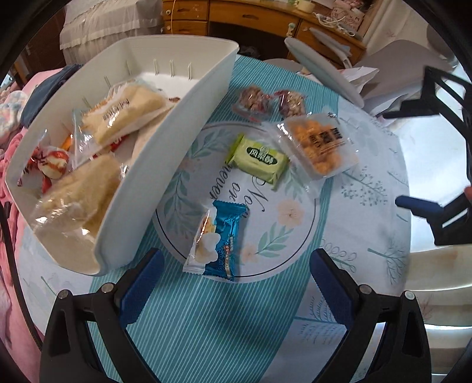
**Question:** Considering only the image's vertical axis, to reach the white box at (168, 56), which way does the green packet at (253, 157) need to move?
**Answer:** up

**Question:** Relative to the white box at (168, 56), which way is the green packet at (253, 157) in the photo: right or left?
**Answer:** right

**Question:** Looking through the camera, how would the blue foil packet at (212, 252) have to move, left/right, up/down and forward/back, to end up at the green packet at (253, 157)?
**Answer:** right by 4.2 centimeters, up by 9.7 centimeters, forward by 4.1 centimeters

